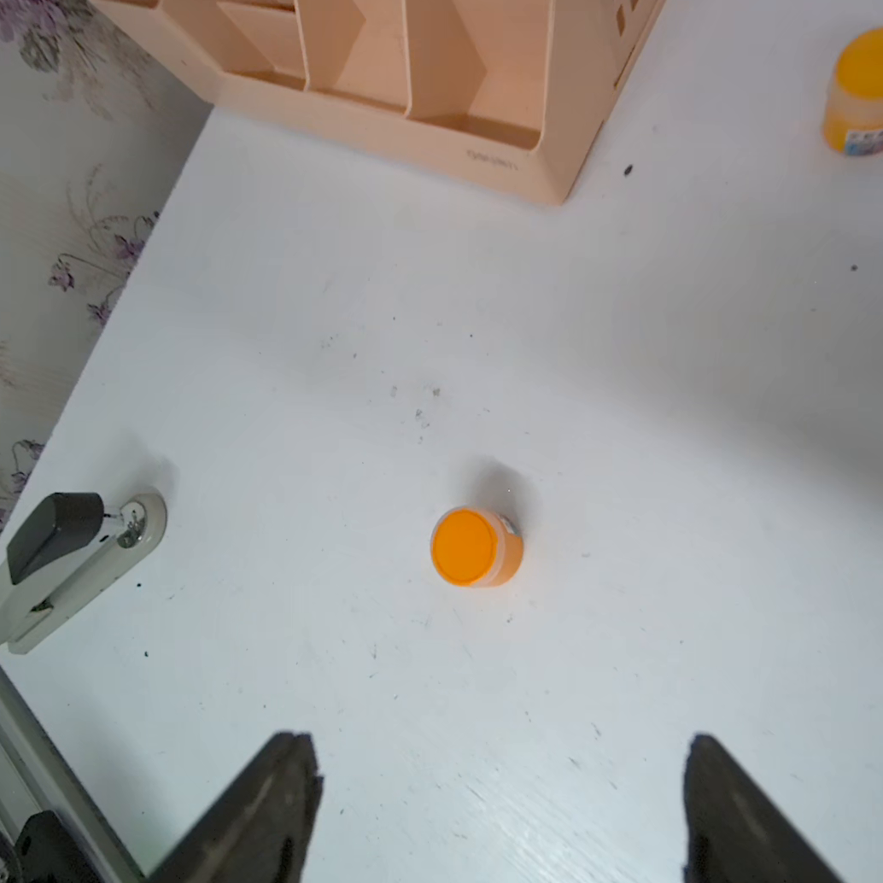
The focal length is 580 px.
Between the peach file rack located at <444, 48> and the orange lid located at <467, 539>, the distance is 237 mm.
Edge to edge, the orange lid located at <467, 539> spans 30 mm.
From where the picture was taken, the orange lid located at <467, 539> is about 251 mm away.
